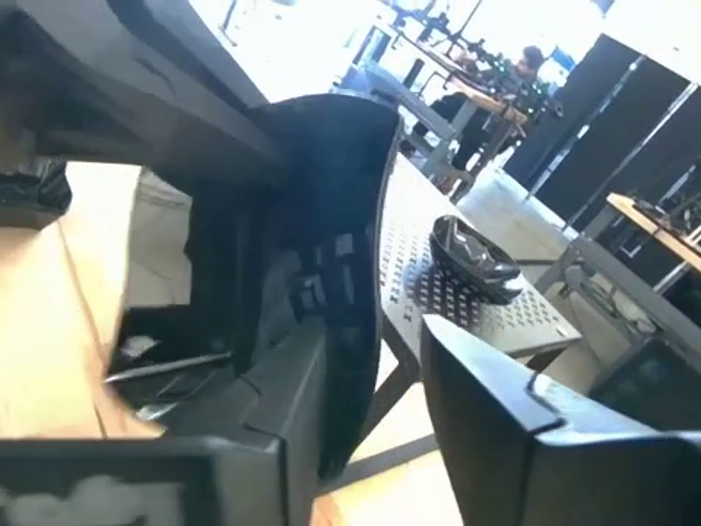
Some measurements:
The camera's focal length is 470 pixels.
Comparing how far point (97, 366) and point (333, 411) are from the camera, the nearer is point (333, 411).
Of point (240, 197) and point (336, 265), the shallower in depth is point (336, 265).
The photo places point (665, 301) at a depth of 2549 millimeters.
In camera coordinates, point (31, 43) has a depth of 101 millimeters.
